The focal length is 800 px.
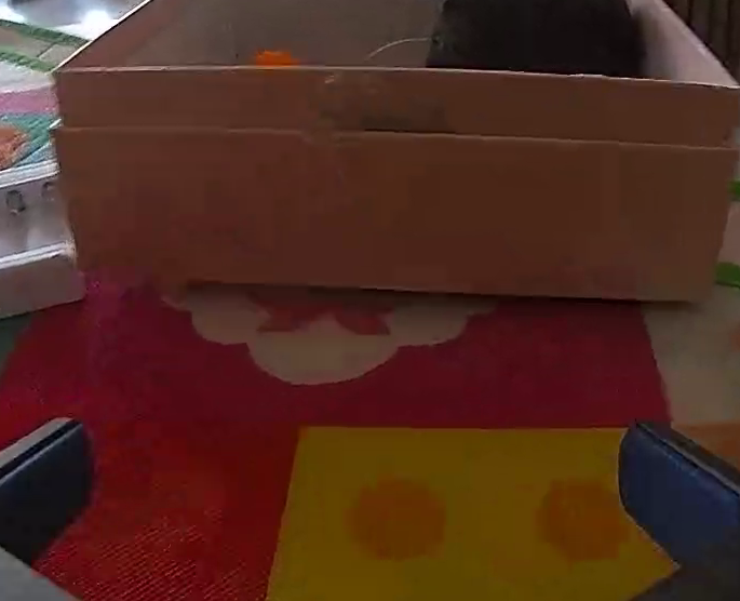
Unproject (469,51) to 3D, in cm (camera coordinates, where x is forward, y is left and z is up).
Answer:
(30.4, -3.9, 9.7)

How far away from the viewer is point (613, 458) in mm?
194

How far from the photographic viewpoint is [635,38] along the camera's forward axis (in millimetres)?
305

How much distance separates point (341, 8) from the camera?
369 mm

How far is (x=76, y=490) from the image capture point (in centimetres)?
11.8

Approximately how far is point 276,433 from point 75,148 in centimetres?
10.3

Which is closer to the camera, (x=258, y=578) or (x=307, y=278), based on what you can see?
(x=258, y=578)

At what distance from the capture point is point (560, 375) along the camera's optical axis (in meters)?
0.218

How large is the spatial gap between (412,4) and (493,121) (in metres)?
0.182

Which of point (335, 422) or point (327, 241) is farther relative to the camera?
point (327, 241)

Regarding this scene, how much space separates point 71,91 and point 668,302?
0.190 metres

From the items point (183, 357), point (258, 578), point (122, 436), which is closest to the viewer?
point (258, 578)

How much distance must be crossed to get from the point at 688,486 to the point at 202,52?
29.8 centimetres

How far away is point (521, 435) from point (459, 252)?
58 mm

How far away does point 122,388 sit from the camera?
22.1cm

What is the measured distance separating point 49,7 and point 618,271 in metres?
2.689

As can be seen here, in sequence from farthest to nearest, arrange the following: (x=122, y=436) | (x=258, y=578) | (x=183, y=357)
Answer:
(x=183, y=357), (x=122, y=436), (x=258, y=578)

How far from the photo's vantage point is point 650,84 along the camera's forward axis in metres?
0.199

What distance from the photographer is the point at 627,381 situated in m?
0.214

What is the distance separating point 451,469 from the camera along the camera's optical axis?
19.5 centimetres

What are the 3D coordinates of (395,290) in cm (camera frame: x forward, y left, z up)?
(24.3, -0.8, 0.3)

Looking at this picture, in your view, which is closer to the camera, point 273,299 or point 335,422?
point 335,422

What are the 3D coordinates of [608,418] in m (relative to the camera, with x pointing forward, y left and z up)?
(0.205, -0.063, -0.032)
